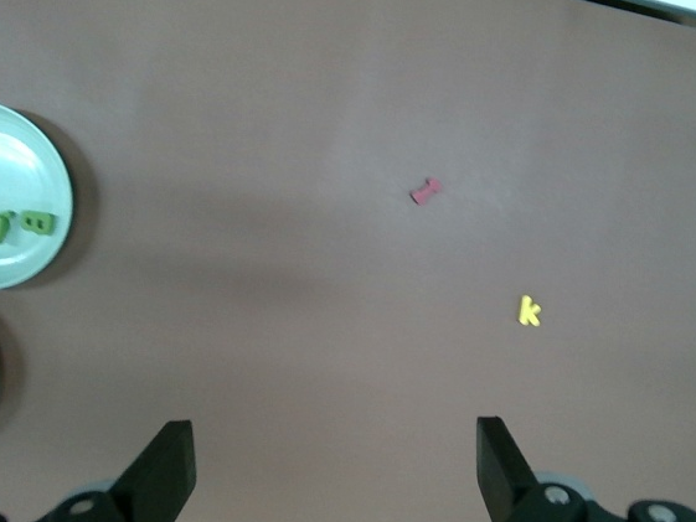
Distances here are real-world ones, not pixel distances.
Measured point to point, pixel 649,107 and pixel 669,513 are 562 millimeters apart.
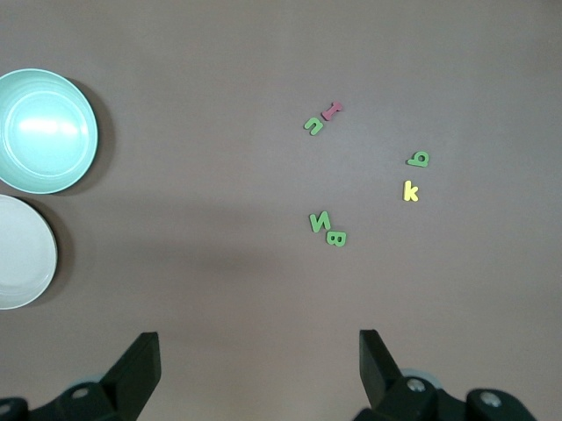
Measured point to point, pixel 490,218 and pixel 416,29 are 333 millimeters apart.
